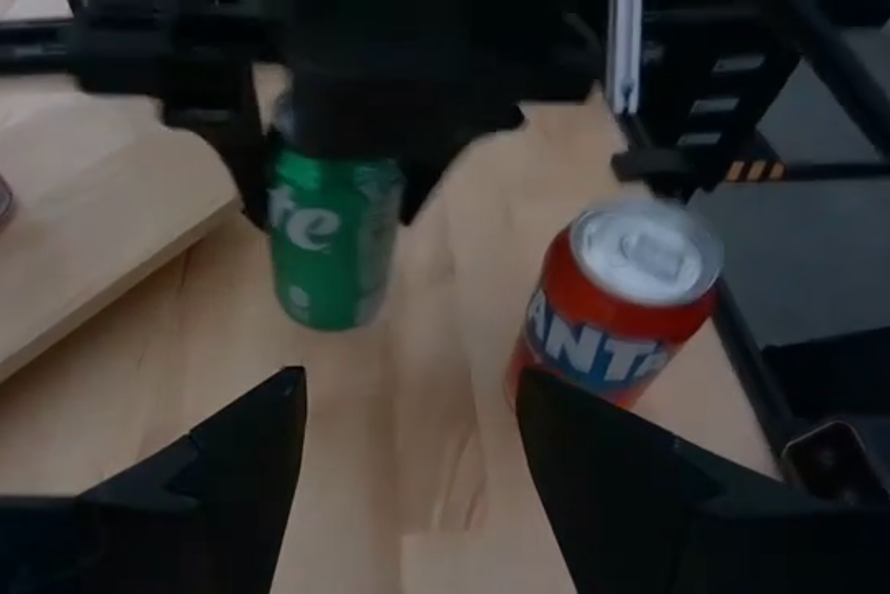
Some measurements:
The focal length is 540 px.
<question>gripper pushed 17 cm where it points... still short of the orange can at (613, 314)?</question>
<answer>No.</answer>
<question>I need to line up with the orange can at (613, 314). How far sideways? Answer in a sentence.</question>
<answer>The sideways correction needed to align the end effector with the orange can at (613, 314) is 7.9 cm right.</answer>
